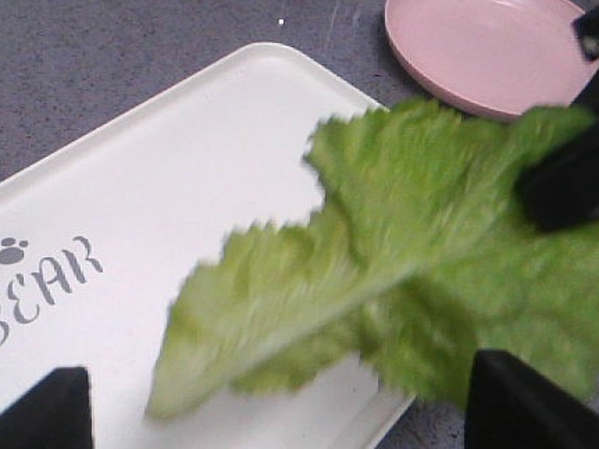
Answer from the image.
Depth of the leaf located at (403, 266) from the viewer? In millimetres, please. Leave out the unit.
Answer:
211
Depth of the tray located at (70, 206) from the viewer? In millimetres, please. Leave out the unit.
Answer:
426
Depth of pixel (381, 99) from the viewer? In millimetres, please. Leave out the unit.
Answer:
543
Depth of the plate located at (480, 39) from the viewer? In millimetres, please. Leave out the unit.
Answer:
603
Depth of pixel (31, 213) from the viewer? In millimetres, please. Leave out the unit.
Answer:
418
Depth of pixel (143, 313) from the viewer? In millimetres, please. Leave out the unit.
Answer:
388
